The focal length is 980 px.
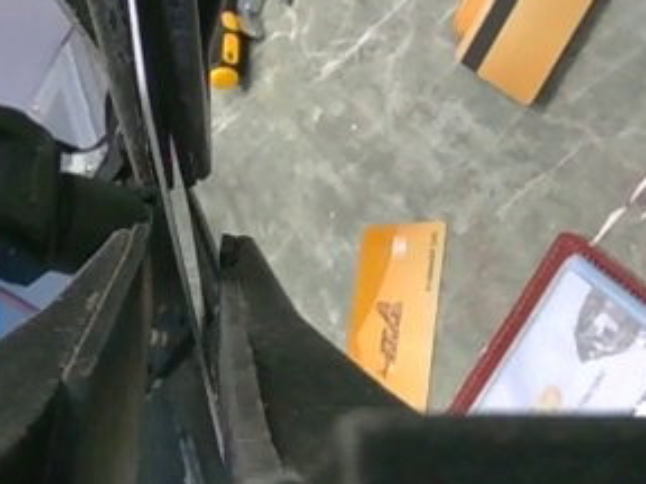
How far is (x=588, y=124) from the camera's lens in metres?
0.374

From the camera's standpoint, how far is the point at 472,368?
0.395 m

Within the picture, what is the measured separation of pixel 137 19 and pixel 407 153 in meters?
0.314

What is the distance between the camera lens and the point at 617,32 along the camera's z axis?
0.373 m

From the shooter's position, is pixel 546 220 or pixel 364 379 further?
pixel 546 220

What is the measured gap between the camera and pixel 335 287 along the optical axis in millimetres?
470

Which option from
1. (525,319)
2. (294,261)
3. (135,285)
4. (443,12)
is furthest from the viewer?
(294,261)

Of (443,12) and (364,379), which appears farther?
(443,12)

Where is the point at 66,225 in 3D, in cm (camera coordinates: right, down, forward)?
(-15.2, -1.0, 56.5)

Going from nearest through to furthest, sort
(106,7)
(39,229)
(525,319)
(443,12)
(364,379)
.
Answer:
1. (364,379)
2. (106,7)
3. (525,319)
4. (443,12)
5. (39,229)

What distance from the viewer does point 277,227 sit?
0.521 m

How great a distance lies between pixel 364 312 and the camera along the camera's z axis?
0.450 m

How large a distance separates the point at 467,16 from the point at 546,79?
0.060m

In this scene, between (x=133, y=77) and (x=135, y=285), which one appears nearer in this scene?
(x=135, y=285)

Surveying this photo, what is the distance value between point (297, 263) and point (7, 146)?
17.7cm

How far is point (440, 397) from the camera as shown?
405 millimetres

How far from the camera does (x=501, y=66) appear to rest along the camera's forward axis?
16.04 inches

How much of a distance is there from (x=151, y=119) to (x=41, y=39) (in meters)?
0.740

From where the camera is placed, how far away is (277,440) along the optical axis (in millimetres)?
74

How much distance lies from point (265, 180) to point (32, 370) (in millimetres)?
453

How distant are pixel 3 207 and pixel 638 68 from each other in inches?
13.00

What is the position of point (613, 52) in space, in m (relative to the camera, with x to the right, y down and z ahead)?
(0.108, -0.072, 0.372)

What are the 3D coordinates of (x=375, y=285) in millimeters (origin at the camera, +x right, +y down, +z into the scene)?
(22, 19, 449)
